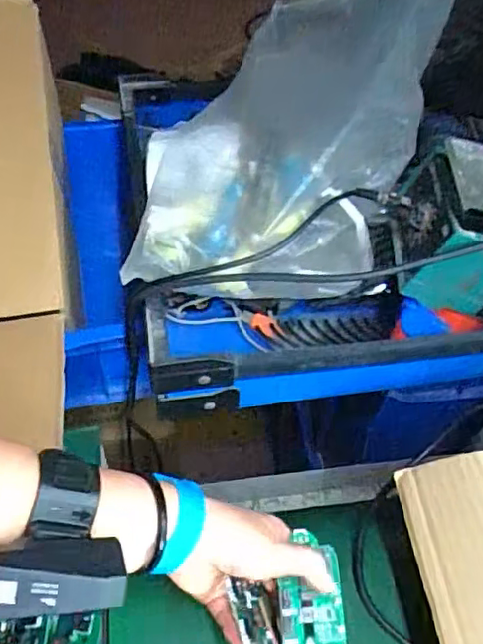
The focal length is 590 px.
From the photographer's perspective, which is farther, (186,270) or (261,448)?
(261,448)

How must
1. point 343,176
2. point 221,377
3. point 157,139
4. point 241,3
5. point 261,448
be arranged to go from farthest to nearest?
1. point 241,3
2. point 261,448
3. point 157,139
4. point 343,176
5. point 221,377

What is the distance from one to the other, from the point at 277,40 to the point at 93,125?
0.281 m

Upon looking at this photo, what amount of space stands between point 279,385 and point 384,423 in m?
0.212

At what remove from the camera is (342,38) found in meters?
0.566

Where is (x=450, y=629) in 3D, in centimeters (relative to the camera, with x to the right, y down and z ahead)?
(13.3, 19.6, 38.3)

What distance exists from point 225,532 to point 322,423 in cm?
31.2

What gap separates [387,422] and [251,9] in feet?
1.973

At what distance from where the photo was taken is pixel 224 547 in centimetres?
38.6

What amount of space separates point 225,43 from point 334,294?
541 mm

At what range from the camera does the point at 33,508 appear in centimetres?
31.4

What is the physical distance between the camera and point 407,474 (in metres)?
0.443

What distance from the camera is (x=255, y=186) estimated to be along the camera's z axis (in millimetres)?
535

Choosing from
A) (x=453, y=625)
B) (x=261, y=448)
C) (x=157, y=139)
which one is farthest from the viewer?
(x=261, y=448)

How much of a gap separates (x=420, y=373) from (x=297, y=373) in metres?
0.118

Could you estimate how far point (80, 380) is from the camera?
2.127 feet

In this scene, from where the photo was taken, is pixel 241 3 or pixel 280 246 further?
pixel 241 3

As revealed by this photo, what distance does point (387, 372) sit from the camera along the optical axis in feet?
1.696

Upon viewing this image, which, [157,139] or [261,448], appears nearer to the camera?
[157,139]

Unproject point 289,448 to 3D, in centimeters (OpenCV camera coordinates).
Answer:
(5.6, 14.8, 69.6)

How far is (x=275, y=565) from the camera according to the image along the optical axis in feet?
1.282

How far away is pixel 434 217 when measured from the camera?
0.506m

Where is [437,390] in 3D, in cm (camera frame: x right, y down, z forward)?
(20.9, 7.2, 63.8)
